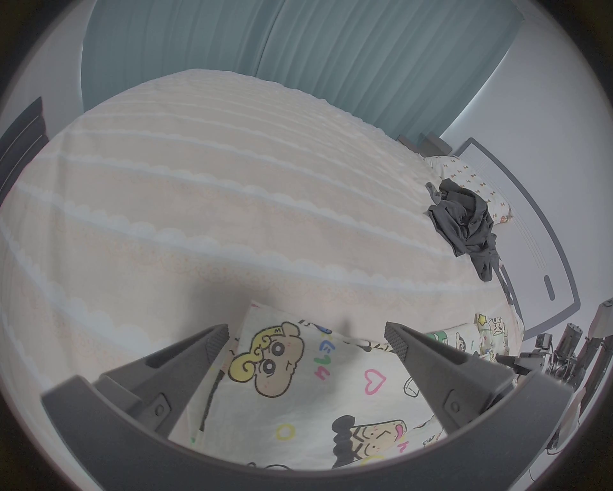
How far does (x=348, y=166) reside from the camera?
0.302m

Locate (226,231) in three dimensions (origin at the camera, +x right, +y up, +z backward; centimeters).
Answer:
(-6.6, 1.2, -13.1)

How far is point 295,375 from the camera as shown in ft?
0.292

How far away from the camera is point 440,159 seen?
0.909 m

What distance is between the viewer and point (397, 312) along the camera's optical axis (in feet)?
0.512

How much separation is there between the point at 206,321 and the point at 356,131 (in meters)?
0.675

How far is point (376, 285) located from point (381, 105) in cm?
149.2

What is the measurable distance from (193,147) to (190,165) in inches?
1.73

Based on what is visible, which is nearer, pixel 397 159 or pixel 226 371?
pixel 226 371

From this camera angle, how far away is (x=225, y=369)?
76 mm

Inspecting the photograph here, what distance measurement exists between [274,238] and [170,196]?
10.9 centimetres

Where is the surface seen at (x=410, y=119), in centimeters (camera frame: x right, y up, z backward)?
(95.3, 114.2, -110.7)

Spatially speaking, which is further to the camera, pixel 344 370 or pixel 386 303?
pixel 386 303

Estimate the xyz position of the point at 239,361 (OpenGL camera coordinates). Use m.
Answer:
(-0.039, -0.068, -0.082)

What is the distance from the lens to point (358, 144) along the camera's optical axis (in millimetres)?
426

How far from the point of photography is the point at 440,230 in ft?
1.046

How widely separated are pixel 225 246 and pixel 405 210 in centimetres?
32.6

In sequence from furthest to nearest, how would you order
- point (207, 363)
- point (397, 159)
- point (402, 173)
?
point (397, 159), point (402, 173), point (207, 363)

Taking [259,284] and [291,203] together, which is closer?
[259,284]

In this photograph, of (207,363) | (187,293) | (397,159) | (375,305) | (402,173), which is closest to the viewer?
(207,363)

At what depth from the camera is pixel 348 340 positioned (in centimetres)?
11.9

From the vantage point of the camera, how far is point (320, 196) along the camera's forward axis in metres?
0.207

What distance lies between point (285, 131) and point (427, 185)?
550 millimetres
